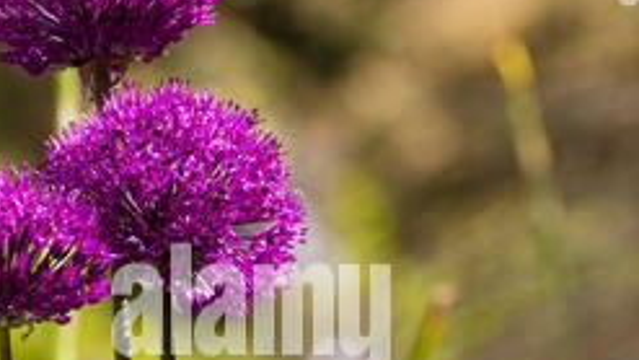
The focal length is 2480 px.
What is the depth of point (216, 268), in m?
0.825
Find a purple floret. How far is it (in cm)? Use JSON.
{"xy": [184, 190], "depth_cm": 80.9}
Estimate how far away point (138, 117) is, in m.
0.824
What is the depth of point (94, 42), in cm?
84.2
